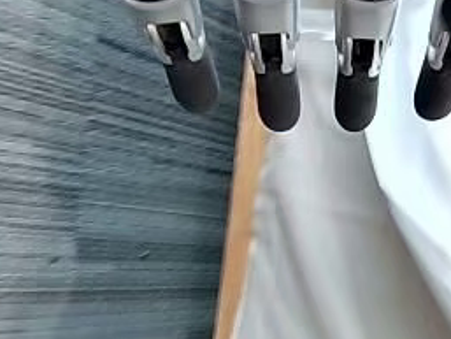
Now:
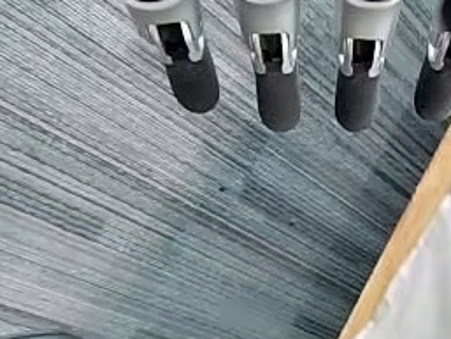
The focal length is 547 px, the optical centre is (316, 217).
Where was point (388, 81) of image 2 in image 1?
hidden
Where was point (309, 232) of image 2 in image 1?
[166, 257]
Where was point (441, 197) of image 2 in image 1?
[247, 241]
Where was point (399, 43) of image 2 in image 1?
hidden
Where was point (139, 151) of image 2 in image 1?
out of view
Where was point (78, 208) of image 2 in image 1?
out of view
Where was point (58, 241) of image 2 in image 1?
out of view
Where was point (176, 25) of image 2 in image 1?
on the gripper
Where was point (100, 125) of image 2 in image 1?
out of view
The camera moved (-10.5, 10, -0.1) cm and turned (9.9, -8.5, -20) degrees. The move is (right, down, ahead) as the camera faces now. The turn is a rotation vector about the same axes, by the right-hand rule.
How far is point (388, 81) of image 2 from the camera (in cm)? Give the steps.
Match in image 1: hidden, so can't triangulate
Estimated depth ≈ 71.4 cm
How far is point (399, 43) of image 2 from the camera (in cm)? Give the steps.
Match in image 1: hidden, so can't triangulate
Estimated depth ≈ 70.5 cm
